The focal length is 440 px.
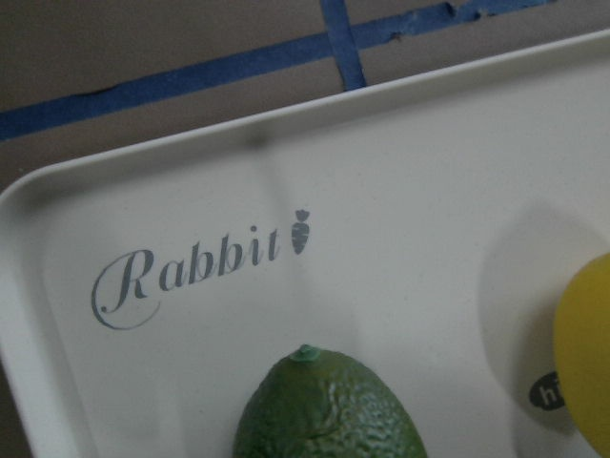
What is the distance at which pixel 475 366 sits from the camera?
7.23 inches

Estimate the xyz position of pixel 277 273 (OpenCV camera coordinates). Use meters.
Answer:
(-0.011, 0.016, 0.173)

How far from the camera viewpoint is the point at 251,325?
0.564 ft

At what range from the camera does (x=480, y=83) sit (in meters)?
0.181

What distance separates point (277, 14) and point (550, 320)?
16.8cm

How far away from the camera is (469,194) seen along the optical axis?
182 millimetres

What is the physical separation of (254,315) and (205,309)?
0.019 meters

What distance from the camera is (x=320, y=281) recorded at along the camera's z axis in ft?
0.574

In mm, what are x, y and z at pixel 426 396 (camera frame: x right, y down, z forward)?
(49, 67, 181)

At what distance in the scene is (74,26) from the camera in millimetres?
162

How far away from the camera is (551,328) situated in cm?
18.8

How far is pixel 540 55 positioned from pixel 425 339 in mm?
124

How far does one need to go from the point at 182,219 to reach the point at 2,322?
0.071 meters

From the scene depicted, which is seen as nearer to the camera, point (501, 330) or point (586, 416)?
point (586, 416)

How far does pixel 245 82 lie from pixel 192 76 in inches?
0.79

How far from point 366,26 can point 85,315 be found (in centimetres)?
15.5

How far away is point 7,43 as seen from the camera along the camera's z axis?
6.27 inches

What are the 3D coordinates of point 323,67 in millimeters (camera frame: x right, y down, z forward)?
(7, -65, 175)

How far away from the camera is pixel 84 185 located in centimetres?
16.0

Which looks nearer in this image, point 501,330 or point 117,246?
point 117,246

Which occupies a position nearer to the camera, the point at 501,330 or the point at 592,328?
the point at 592,328
